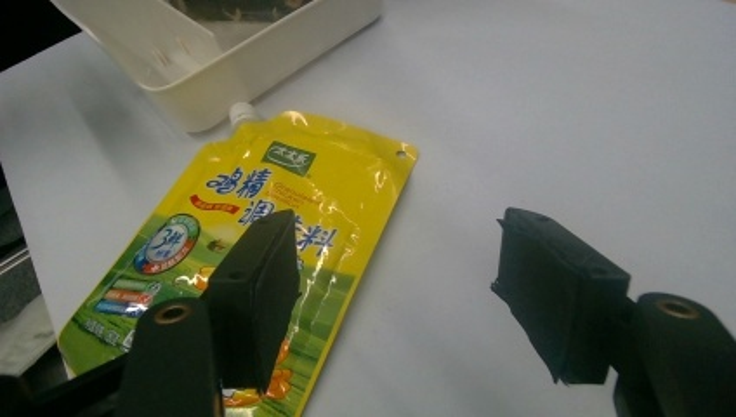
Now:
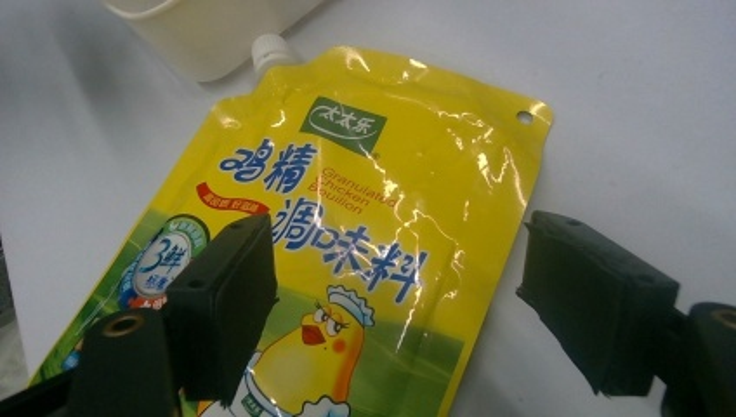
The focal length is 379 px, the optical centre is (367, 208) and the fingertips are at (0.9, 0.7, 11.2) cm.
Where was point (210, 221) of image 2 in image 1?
[200, 217]
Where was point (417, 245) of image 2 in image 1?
[331, 226]
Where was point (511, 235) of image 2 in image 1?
[385, 219]
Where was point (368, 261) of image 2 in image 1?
[300, 235]
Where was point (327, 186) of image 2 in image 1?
[277, 193]
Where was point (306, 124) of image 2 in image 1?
[265, 157]
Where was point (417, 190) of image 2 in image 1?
[333, 195]
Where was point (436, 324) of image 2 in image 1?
[340, 267]
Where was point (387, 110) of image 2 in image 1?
[317, 149]
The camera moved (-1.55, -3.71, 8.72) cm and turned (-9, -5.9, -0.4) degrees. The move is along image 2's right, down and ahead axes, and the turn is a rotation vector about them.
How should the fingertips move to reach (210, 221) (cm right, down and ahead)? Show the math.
Same point in image 1: (200, 217)
Lens distortion: small
With the camera's turn undone = (200, 217) rotated by (9, 5.9, 0.4) degrees = (244, 157)
Shift in y = 157 − 221 = -64 px
Pixels from centre = 157 − 208 = -51 px
Depth = (focal length × move down − pixels from centre × move ahead) / shift = (379 × (-3.71) − (-51) × 8.72) / (-64) = (-1406.09 − (-444.72)) / (-64) = -961.37 / (-64) = 15.0 cm
Right of the camera = (x − centre x) × depth / focal length = (210 − 367) × 15.0 / 379 = -6.2 cm
Down from the camera = (y − centre y) × depth / focal length = (221 − 208) × 15.0 / 379 = 0.5 cm
From the fingertips = (right, down, depth) − fingertips = (-6.2, 0.5, 15.0) − (0.9, 0.7, 11.2) = (-7.1, -0.2, 3.8) cm
Between the fingers? no
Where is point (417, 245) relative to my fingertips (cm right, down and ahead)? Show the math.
Same point in image 1: (331, 226)
Lens distortion: small
With the camera's turn undone = (331, 226) rotated by (9, 5.9, 0.4) degrees = (370, 166)
Shift in y = 166 − 245 = -79 px
Pixels from centre = 166 − 208 = -42 px
Depth = (focal length × move down − pixels from centre × move ahead) / shift = (379 × (-3.71) − (-42) × 8.72) / (-79) = (-1406.09 − (-366.24)) / (-79) = -1039.85 / (-79) = 13.2 cm
Right of the camera = (x − centre x) × depth / focal length = (417 − 367) × 13.2 / 379 = 1.7 cm
Down from the camera = (y − centre y) × depth / focal length = (245 − 208) × 13.2 / 379 = 1.3 cm
From the fingertips = (right, down, depth) − fingertips = (1.7, 1.3, 13.2) − (0.9, 0.7, 11.2) = (0.8, 0.6, 2.0) cm
Between the fingers? no
